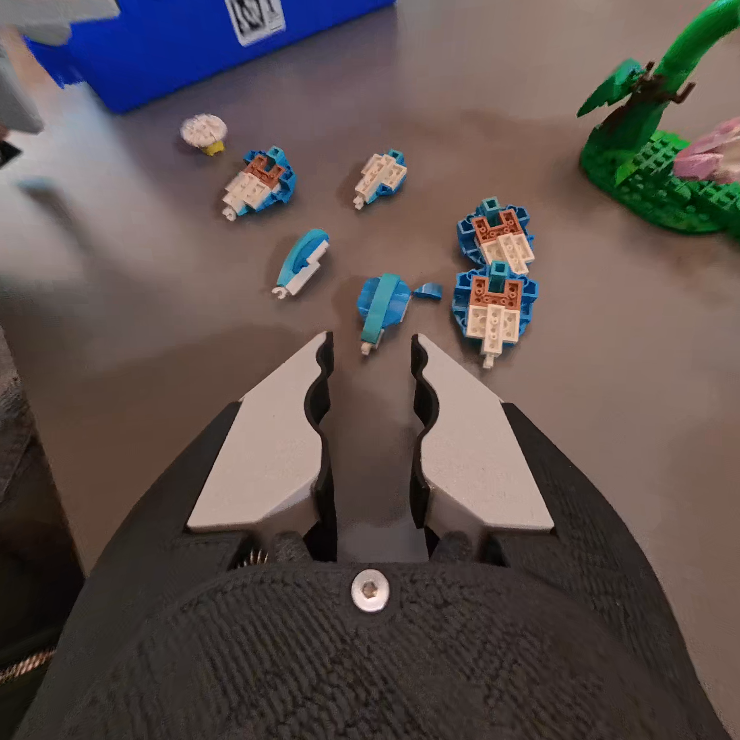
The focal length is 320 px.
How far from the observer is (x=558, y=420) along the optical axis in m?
0.15

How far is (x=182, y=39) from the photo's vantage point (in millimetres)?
234

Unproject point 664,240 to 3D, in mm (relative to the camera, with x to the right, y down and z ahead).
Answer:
(167, -73, 180)

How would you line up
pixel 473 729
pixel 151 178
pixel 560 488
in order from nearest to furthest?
pixel 473 729 < pixel 560 488 < pixel 151 178

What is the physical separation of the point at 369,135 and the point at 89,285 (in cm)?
20.5

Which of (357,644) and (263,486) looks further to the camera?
(263,486)

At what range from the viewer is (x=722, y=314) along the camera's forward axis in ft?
0.53

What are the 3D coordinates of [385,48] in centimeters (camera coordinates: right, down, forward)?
(1.3, -26.6, 26.4)

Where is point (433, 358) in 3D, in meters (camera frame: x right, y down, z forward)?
(0.023, -0.004, 0.113)

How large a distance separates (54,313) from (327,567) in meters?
0.23

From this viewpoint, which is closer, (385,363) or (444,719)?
(444,719)

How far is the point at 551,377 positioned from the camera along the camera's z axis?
0.16 m

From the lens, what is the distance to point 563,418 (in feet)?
0.49

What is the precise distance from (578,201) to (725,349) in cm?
11.0

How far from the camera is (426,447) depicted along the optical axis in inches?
3.14

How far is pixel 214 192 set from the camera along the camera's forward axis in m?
0.22

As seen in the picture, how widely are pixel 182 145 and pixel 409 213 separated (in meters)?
0.18

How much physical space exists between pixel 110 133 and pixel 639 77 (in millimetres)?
345

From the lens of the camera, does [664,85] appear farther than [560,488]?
Yes

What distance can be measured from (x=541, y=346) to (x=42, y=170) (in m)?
0.36

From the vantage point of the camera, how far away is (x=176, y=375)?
16.9 cm

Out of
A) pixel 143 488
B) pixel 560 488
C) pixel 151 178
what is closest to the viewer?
pixel 560 488

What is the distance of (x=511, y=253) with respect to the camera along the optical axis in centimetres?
16.9
